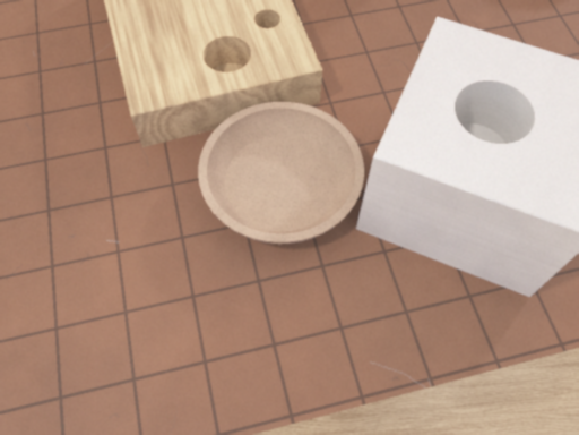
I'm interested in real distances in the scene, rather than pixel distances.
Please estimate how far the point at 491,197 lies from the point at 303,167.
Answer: 10cm.
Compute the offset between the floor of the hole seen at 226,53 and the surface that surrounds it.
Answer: 2cm.
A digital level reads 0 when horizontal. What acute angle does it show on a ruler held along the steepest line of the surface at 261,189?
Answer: 0°.
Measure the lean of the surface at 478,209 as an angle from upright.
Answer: 0°.
